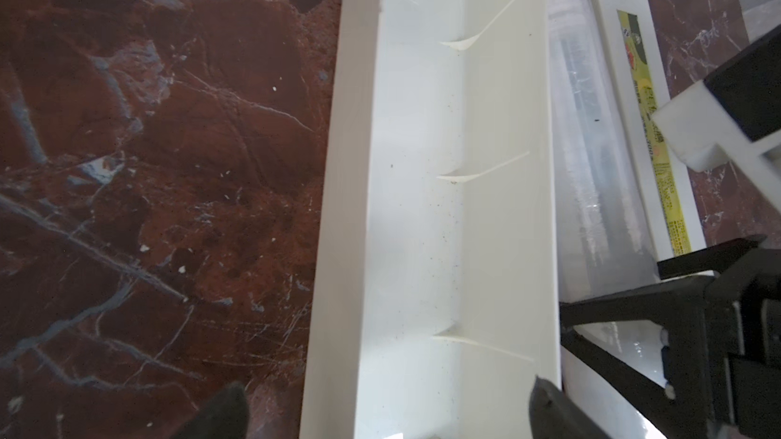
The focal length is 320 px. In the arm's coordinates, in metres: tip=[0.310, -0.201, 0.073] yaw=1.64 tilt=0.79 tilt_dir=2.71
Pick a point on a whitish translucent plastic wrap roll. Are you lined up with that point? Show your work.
Whitish translucent plastic wrap roll: pixel (607, 261)
Where the gripper would land if it went straight down: (328, 357)
Offset right in the image ≈ 0.138 m
Offset up in the image ≈ 0.044 m
Image right, in the arm's axes = (cos(yaw), sin(yaw)) = (cos(1.64), sin(1.64)) = (-0.069, 0.998)
Image up, in the arm's axes = (-sin(yaw), cos(yaw)) = (-0.998, -0.069)
Move = offset right · image right + offset up · image up = 0.138 · (-0.069, 0.998) + 0.044 · (-0.998, -0.069) = (-0.053, 0.135) m
New position = tip + move = (0.310, -0.201) + (-0.053, 0.135) = (0.257, -0.066) m
Length of the move = √((-0.053)² + 0.135²) = 0.145 m
Lined up (within 0.02 m)? 0.145 ≥ 0.02, so no
